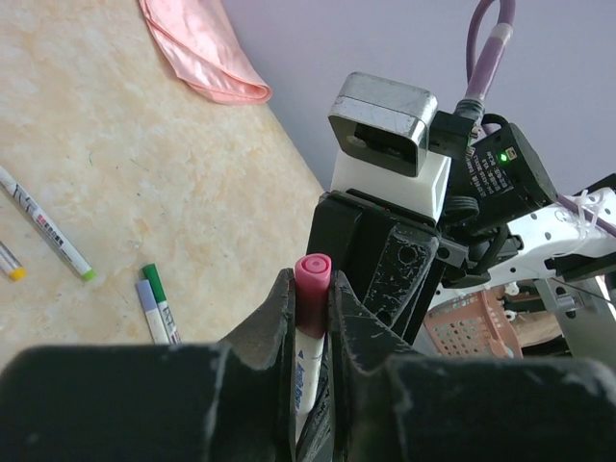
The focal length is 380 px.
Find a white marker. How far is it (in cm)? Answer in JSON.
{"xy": [15, 190], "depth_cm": 30.7}
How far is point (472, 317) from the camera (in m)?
0.91
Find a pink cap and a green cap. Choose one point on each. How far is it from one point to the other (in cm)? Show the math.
Pink cap: pixel (313, 269), depth ≈ 12.4 cm
Green cap: pixel (150, 273), depth ≈ 38.2 cm
Difference across the image ≈ 16.8 cm
Depth difference = 38.2 - 12.4 = 25.8 cm
Distance = √(difference across the image² + depth difference²) = √(16.8² + 25.8²) = 30.8 cm
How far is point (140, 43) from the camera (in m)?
0.51
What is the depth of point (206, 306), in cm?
43.9
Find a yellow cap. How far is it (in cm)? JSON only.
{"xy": [15, 274], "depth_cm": 28.7}
